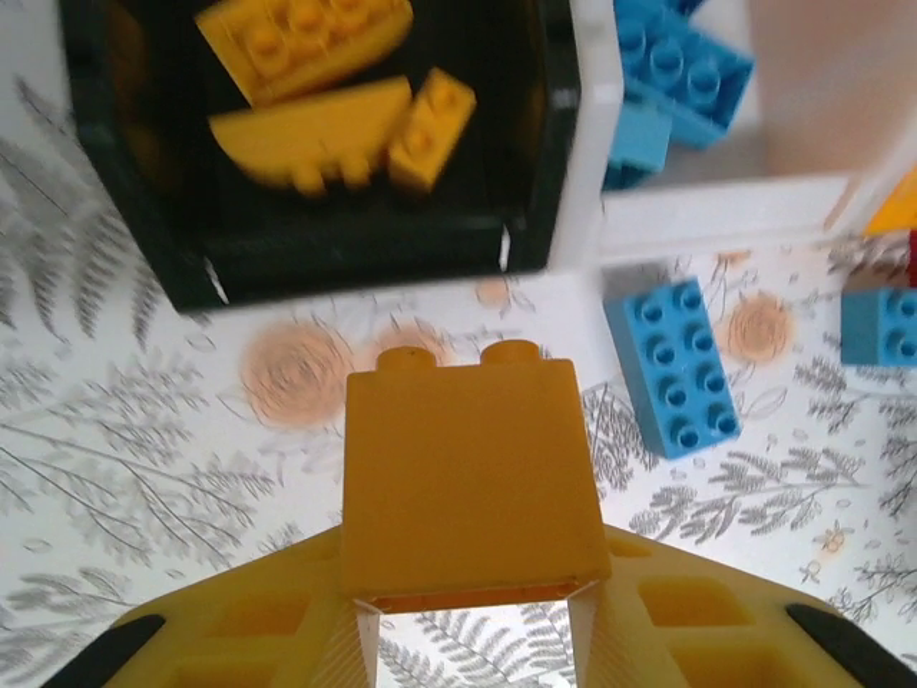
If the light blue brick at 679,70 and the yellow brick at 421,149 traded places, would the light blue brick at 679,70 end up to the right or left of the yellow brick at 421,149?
left

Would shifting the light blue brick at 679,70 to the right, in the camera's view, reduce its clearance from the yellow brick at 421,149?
no

